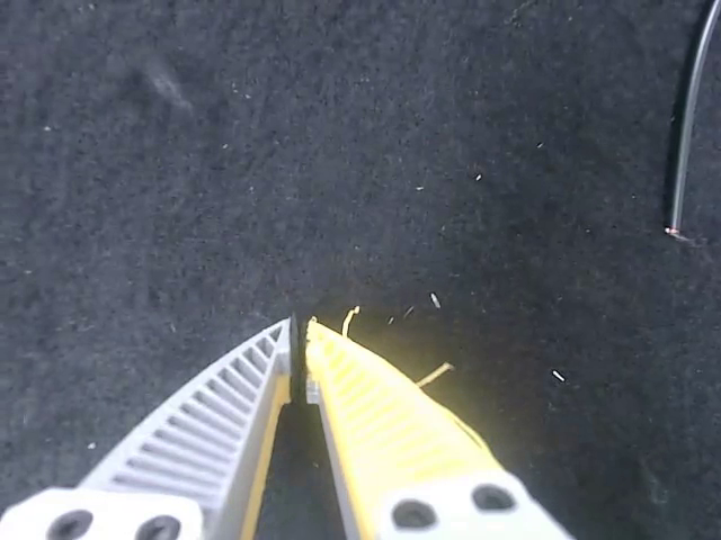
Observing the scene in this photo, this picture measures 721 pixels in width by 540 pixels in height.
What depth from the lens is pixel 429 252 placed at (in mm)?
135

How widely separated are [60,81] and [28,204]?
0.102 feet

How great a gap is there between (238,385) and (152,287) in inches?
1.59

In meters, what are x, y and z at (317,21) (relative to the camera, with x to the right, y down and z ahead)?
(-0.008, -0.062, 0.133)

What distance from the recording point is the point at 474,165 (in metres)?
0.136

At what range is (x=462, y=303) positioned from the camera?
0.135 m

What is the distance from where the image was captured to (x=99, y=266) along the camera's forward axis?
12.6 cm

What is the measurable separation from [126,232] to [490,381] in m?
0.100

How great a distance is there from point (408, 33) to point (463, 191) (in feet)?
0.144

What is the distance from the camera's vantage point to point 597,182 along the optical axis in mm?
140

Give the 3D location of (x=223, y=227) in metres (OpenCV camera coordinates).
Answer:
(-0.031, -0.009, 0.129)

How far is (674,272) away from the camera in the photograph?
0.142 m

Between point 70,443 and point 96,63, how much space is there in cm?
9.3

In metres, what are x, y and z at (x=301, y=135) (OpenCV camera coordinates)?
(-0.012, -0.033, 0.132)

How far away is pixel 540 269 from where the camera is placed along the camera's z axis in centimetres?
13.8

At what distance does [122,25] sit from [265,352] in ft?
0.290

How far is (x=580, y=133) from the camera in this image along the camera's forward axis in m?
0.140

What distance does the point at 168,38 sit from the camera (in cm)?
12.9
